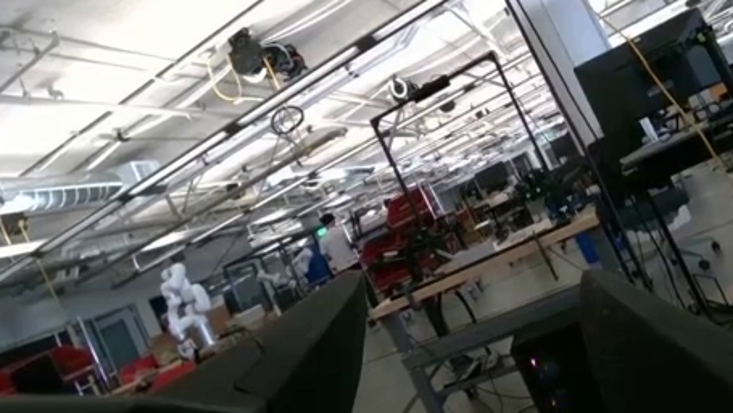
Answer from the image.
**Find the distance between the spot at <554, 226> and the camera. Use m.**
Roughly 2.43 m.

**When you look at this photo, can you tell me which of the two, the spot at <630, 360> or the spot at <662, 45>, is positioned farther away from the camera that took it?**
The spot at <662, 45>.

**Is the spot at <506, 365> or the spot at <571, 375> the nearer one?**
The spot at <571, 375>.

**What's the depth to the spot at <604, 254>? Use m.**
Roughly 2.37 m.

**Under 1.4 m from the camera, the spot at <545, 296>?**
No.

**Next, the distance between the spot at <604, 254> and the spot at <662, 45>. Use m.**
Roughly 1.02 m.

